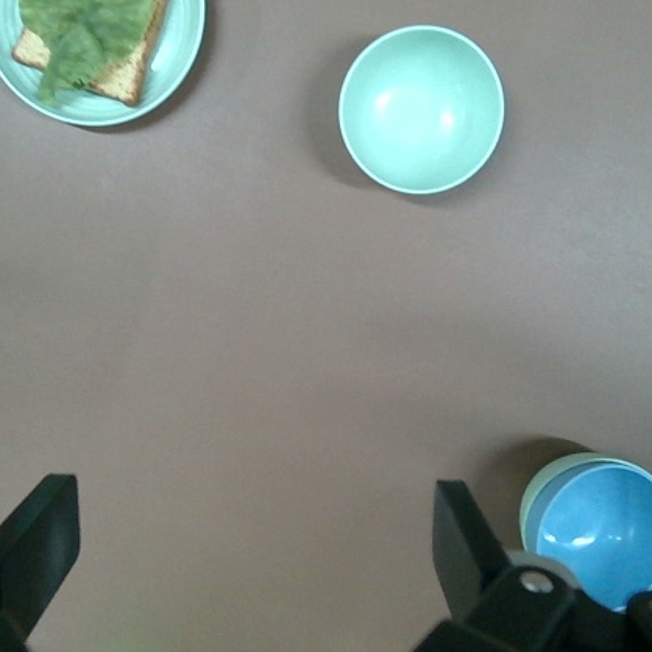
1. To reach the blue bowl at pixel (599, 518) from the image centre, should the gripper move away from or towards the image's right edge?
towards
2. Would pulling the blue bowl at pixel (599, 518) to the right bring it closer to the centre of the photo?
no
